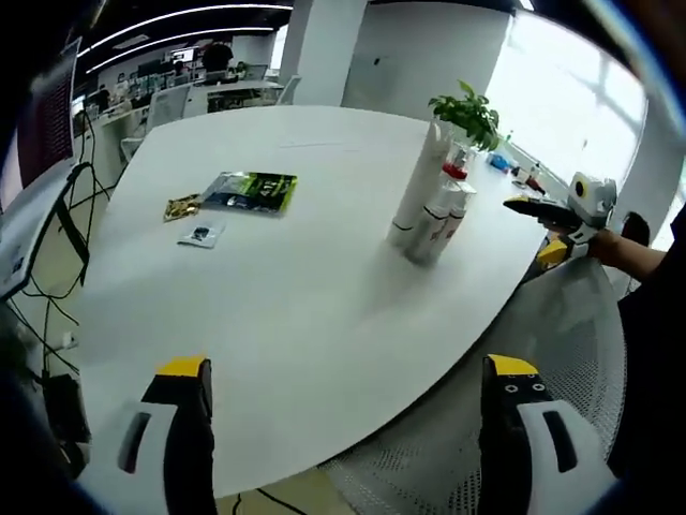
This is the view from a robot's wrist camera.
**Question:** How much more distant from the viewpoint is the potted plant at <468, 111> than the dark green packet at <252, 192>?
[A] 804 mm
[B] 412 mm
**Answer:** [B] 412 mm

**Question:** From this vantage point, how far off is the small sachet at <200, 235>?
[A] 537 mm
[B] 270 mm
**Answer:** [B] 270 mm

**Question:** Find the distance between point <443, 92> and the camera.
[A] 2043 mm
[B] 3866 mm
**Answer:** [A] 2043 mm

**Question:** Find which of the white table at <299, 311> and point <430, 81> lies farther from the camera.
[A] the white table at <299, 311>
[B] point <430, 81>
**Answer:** [B] point <430, 81>

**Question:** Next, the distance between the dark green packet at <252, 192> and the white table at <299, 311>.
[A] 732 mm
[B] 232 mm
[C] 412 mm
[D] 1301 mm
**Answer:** [B] 232 mm

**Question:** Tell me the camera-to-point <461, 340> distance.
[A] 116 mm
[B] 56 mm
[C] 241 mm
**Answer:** [C] 241 mm

